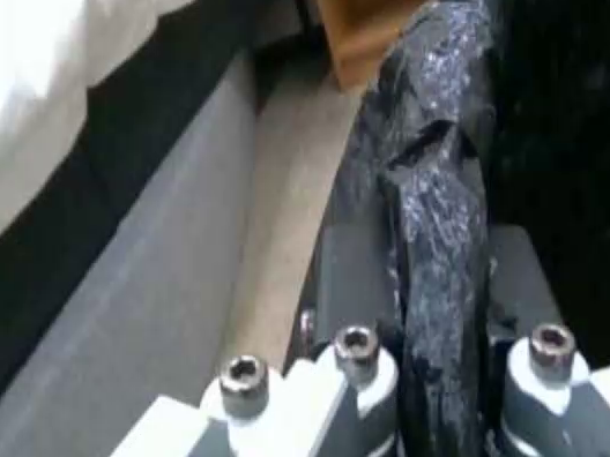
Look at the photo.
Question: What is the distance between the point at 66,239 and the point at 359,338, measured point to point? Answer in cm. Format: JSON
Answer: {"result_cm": 53.2}

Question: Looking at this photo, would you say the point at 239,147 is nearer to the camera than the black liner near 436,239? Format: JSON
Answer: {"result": false}

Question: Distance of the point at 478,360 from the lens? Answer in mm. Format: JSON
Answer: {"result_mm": 102}

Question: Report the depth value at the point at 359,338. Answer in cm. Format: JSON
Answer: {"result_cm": 10.2}

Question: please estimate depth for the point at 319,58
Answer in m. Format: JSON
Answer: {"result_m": 1.519}

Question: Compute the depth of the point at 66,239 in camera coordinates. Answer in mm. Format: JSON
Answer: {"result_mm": 576}

